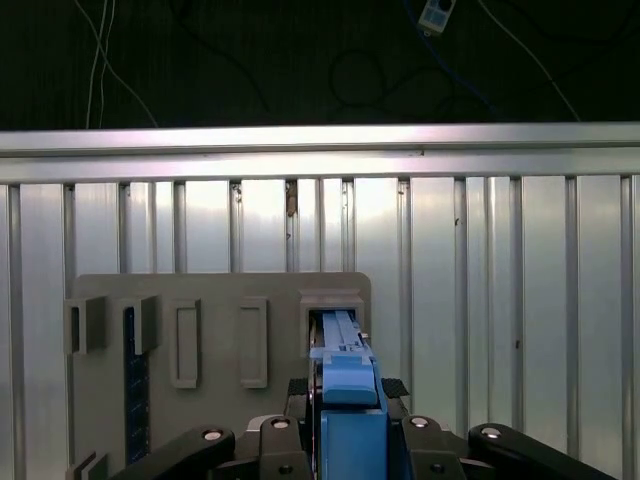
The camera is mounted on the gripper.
Check whether point (235, 355) lies at a greater depth than point (447, 72). Yes or no?
Answer: no
Is point (385, 399) or point (439, 386) the nearer one?
Answer: point (385, 399)
Between point (235, 355) and point (439, 386), what's the distance? A rough figure will do.
Answer: 15 cm
How far from the camera would you say point (222, 278) is? A rough figure will do.
Answer: 27 cm
Measure point (385, 399) to point (222, 278), straight line. A rough figure will do.
Answer: 16 cm
Please give distance of point (50, 290) from point (447, 72). A rough figure will do.
Answer: 114 cm
What distance separates point (199, 154) from the camera? A rough figure will do.
Answer: 28 cm
